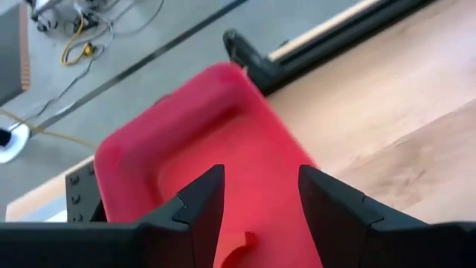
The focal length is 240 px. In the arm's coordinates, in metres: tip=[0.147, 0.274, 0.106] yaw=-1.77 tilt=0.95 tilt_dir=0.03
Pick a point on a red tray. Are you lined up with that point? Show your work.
Red tray: pixel (210, 126)
Spot straight below the gripper: (289, 221)
Gap right in the picture ~ -0.060 m
Gap up in the picture ~ 0.087 m
Picture right, in the arm's axes = (cos(yaw), sin(yaw)) = (cos(-1.77), sin(-1.77)) = (-0.198, -0.980)
Picture up, in the arm's axes = (-sin(yaw), cos(yaw)) = (0.980, -0.198)
Move = gap right * picture right + gap up * picture up = -0.060 * (-0.198, -0.980) + 0.087 * (0.980, -0.198) = (0.097, 0.042) m
Goal = tip + move = (0.147, 0.274) + (0.097, 0.042) = (0.244, 0.316) m
Distance to move = sqrt(0.097**2 + 0.042**2) = 0.106 m
Lined up (within 0.02 m)? 0.106 >= 0.02, so no
